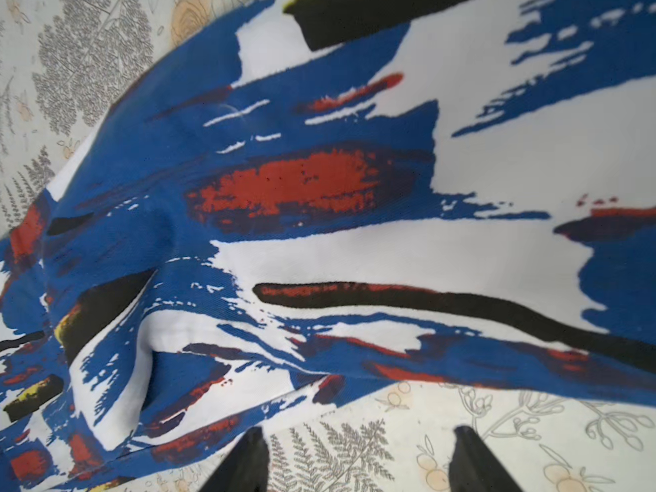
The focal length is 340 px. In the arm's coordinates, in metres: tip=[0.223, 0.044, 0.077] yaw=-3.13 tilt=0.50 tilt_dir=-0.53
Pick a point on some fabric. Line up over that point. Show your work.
Fabric: pixel (528, 197)
Where the gripper would land: (424, 339)
Error right in the image ≈ 0.037 m
Error up in the image ≈ 0.062 m
Image right, in the arm's axes = (cos(yaw), sin(yaw)) = (cos(-3.13), sin(-3.13)) = (-1.000, -0.012)
Image up, in the arm's axes = (-sin(yaw), cos(yaw)) = (0.012, -1.000)
Move = error right × image right + error up × image up = 0.037 × (-1.000, -0.012) + 0.062 × (0.012, -1.000) = (-0.036, -0.062) m
Goal = tip + move = (0.223, 0.044) + (-0.036, -0.062) = (0.187, -0.018) m
Length of the move = √((-0.036)² + (-0.062)²) = 0.072 m
Lined up already (within 0.02 m)? 0.072 ≥ 0.02, so no
